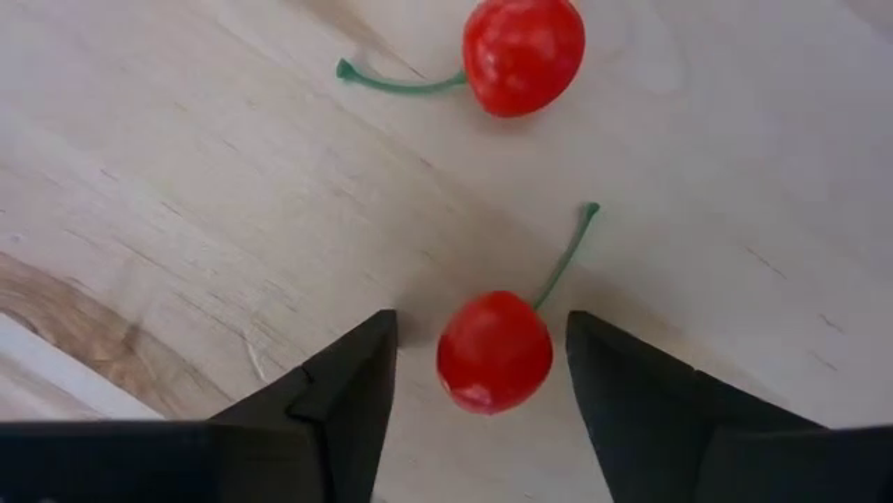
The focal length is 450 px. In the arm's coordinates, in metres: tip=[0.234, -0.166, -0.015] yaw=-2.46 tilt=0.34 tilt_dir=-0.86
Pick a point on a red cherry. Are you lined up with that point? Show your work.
Red cherry: at (494, 348)
Spot straight below the gripper: (491, 335)
Error right in the image ≈ -0.001 m
Error up in the image ≈ 0.001 m
Image right, in the arm's axes = (cos(yaw), sin(yaw)) = (cos(-2.46), sin(-2.46)) = (-0.777, -0.630)
Image up, in the arm's axes = (-sin(yaw), cos(yaw)) = (0.630, -0.777)
Move = error right * image right + error up * image up = -0.001 * (-0.777, -0.630) + 0.001 * (0.630, -0.777) = (0.001, 0.000) m
New position = tip + move = (0.234, -0.166) + (0.001, 0.000) = (0.235, -0.166) m
Distance to move = sqrt(0.001^2 + 0.000^2) = 0.001 m
Lined up (within 0.02 m)? 0.001 < 0.02, so yes
